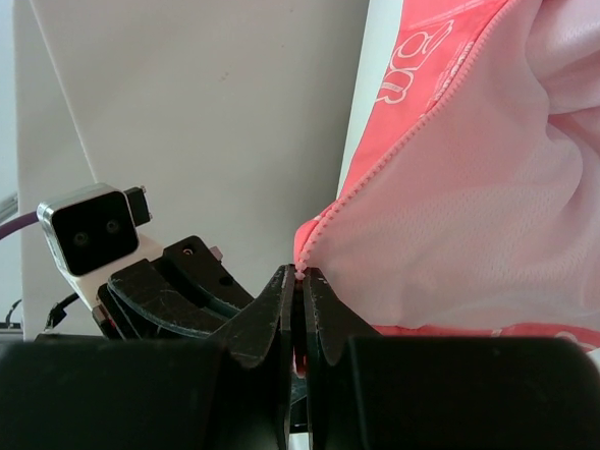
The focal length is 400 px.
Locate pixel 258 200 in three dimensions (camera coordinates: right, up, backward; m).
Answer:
(-0.076, 0.045, -0.729)

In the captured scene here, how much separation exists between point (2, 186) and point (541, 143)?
2.009 metres

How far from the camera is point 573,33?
17.9cm

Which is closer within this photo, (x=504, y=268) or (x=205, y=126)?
(x=504, y=268)

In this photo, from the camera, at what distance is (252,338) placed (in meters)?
0.082

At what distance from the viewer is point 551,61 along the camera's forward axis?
18.8 centimetres

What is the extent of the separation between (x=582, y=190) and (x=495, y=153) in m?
0.053

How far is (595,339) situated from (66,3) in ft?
2.165

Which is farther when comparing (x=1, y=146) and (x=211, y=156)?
(x=1, y=146)

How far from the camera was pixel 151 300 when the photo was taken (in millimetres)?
184

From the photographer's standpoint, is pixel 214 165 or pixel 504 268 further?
pixel 214 165

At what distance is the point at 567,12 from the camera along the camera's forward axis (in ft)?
0.597

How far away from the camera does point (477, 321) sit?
17.6cm

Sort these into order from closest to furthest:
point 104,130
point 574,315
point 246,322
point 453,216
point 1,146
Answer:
1. point 246,322
2. point 453,216
3. point 574,315
4. point 104,130
5. point 1,146

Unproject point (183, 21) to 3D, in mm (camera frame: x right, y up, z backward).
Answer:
(-169, 296, -577)

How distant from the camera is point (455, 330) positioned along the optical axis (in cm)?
17.5

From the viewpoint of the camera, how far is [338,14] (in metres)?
0.633

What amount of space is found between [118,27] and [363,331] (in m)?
0.616

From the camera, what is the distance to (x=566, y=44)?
0.182m

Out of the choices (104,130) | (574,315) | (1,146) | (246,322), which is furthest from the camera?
(1,146)

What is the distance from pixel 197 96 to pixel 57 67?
0.631ft

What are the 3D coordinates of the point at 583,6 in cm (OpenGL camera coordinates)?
(12.7, 9.8, -17.7)

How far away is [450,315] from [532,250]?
1.78 inches
